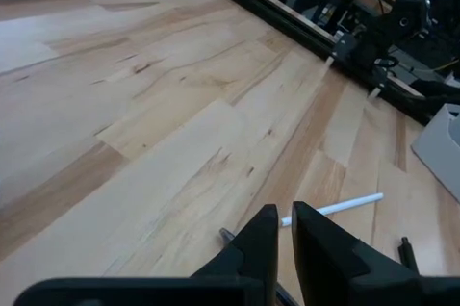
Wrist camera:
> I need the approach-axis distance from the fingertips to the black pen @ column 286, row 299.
It's 76 millimetres.
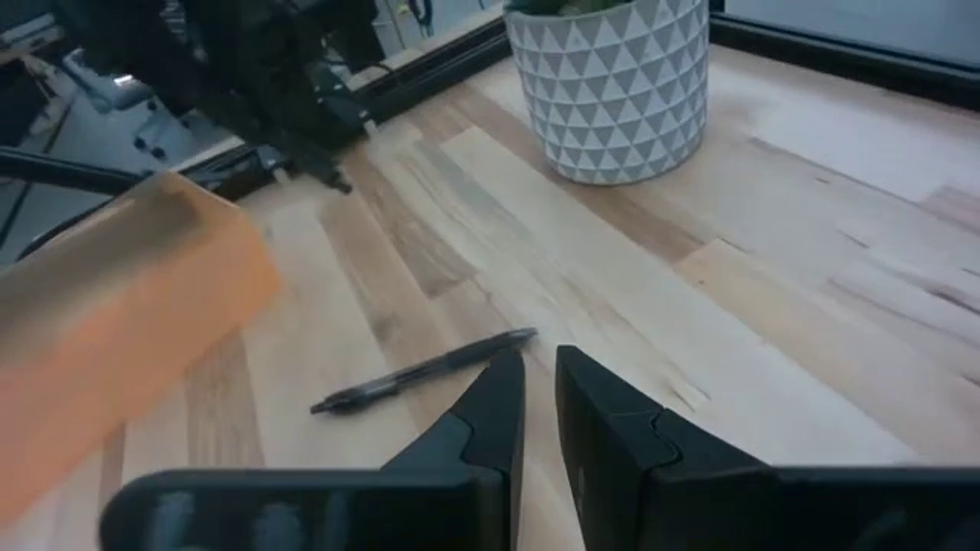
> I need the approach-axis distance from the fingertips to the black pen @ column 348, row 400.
It's 153 millimetres.
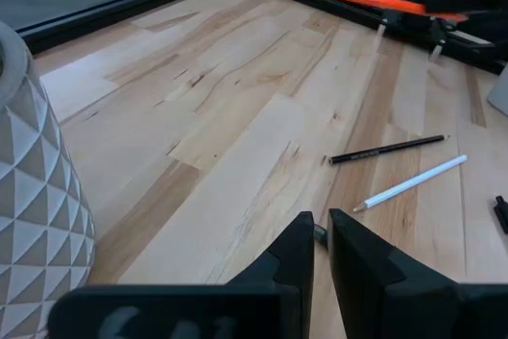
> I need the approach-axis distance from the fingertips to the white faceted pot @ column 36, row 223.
It's 6 millimetres.
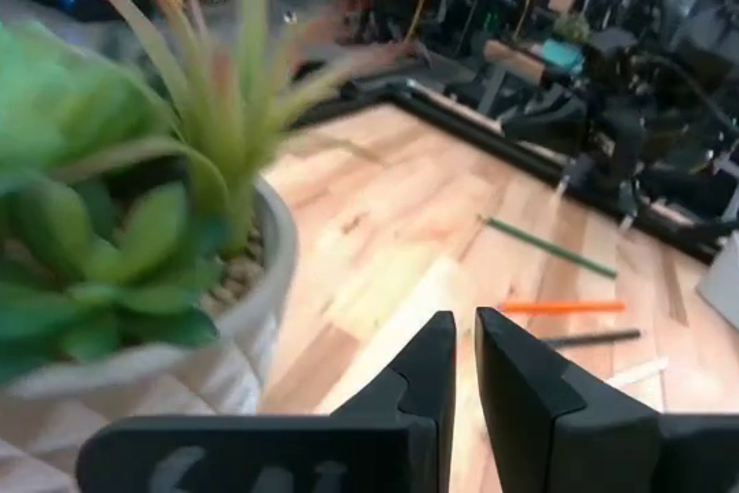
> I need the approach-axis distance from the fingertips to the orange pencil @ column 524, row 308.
It's 255 millimetres.
